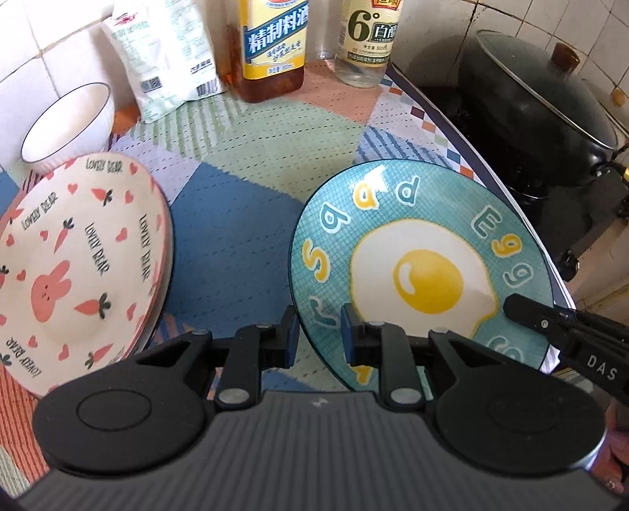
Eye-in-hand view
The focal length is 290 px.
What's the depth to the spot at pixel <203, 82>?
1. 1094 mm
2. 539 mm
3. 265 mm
3.
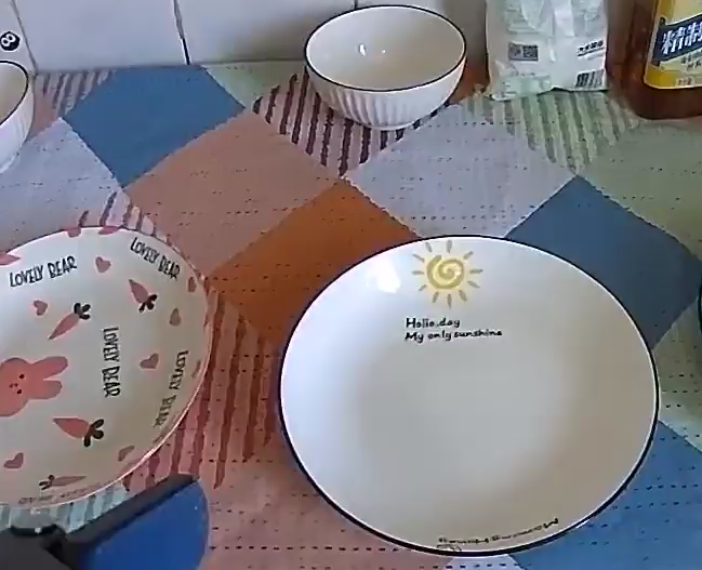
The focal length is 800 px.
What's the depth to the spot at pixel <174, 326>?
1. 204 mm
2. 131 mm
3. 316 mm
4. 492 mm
4.
